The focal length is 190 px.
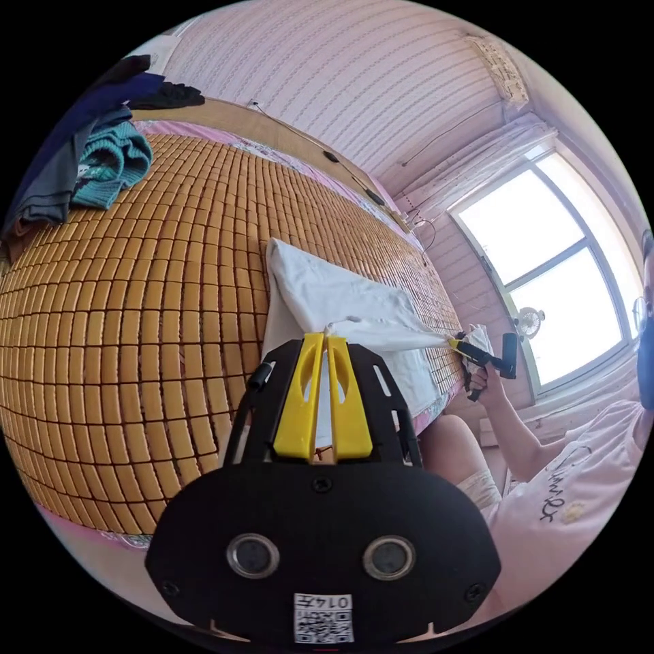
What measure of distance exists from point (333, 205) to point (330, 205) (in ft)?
0.097

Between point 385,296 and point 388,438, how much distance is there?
0.445 m

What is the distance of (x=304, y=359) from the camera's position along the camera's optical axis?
9.9cm

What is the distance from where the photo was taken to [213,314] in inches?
7.73

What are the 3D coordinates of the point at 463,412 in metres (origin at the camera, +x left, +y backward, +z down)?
(-1.194, -1.377, 0.702)

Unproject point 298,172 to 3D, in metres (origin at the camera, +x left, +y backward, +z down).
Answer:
(0.107, -0.510, -0.552)

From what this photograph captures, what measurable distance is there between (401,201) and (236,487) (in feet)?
7.639

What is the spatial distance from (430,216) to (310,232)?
5.960ft

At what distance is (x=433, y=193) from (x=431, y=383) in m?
1.967

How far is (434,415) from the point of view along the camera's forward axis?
0.467 m

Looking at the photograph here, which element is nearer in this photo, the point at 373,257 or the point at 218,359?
the point at 218,359

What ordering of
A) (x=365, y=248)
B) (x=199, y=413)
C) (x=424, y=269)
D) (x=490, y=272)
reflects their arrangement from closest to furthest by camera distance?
(x=199, y=413) → (x=365, y=248) → (x=424, y=269) → (x=490, y=272)

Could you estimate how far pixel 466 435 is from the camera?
1.333 ft

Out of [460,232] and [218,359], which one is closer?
[218,359]

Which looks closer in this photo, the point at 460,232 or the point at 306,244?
the point at 306,244

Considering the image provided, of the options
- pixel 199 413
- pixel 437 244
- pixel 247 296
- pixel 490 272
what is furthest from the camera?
pixel 437 244

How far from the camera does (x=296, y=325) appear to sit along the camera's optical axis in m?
0.263

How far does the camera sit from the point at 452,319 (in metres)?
0.942

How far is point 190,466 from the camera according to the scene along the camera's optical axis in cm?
12.3

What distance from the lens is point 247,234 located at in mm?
277

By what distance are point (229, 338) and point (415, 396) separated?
388 millimetres

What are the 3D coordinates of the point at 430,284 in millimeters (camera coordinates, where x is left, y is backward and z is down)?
(-522, -898, -256)

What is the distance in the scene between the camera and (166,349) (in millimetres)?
150
